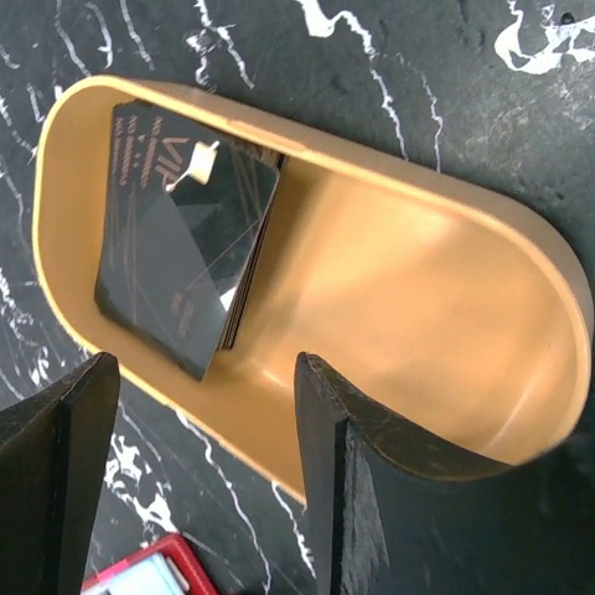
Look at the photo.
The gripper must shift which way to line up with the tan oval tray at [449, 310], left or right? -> right
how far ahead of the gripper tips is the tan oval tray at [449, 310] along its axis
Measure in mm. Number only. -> 21
